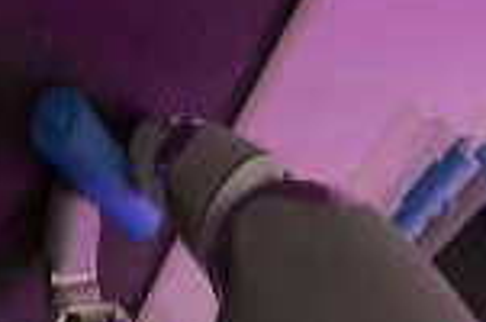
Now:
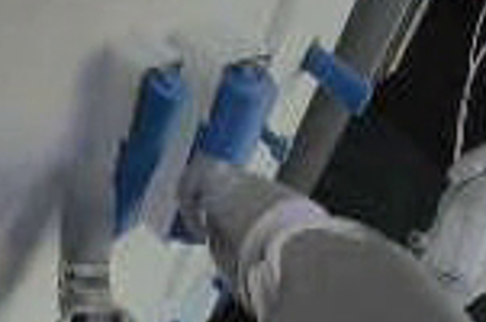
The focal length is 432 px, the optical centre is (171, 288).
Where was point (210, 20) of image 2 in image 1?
[449, 102]
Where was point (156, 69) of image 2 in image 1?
[436, 119]
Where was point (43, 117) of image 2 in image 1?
[380, 115]
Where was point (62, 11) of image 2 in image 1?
[412, 69]
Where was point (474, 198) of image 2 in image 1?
out of view
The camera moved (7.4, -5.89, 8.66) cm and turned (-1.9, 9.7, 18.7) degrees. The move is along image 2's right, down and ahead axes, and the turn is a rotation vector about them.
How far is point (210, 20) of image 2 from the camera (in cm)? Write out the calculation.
Match in image 1: (449, 102)
Lens distortion: too large to triangulate
Depth ≈ 14.6 cm
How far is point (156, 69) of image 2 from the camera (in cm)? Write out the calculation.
Match in image 1: (436, 119)
Lens distortion: too large to triangulate
Depth ≈ 11.3 cm
